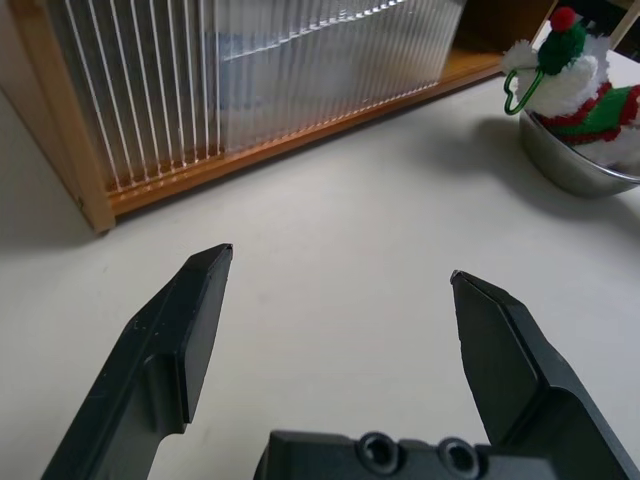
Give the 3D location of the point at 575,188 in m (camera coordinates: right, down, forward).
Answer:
(0.202, -0.043, 0.307)

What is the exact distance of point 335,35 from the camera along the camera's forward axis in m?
0.23

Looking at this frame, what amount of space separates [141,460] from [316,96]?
0.761 feet

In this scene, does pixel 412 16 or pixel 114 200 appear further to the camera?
pixel 412 16

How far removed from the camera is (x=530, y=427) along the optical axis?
0.07 metres

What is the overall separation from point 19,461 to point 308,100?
0.23 metres

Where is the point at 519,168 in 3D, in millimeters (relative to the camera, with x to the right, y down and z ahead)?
(167, -62, 325)

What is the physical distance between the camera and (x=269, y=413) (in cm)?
16.3

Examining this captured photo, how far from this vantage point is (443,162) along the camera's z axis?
12.16 inches

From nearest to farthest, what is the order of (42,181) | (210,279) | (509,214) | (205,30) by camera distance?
(210,279) < (205,30) < (42,181) < (509,214)

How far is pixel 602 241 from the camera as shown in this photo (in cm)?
28.5

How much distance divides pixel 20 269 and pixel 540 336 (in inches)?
8.35

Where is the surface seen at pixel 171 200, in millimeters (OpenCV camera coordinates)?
(-85, -24, 229)

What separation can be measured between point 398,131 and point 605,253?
0.18m

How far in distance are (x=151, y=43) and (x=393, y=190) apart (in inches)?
6.78

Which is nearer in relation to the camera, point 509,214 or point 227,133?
point 227,133

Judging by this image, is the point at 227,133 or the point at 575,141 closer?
the point at 227,133

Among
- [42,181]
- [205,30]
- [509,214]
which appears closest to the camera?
[205,30]

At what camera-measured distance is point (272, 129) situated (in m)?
0.25

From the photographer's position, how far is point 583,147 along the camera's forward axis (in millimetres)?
302

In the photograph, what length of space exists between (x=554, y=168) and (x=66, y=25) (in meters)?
0.33

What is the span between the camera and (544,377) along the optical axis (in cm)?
7.0

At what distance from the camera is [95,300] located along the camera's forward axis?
0.18 m
